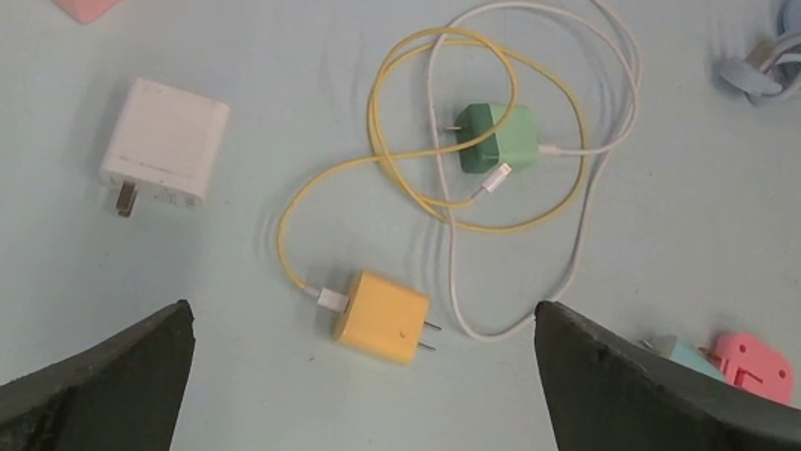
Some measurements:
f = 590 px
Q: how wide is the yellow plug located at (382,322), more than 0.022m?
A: yes
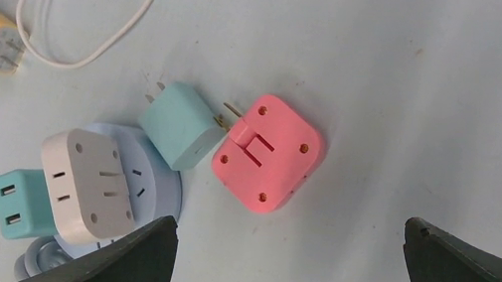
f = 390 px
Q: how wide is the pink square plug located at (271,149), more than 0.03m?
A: yes
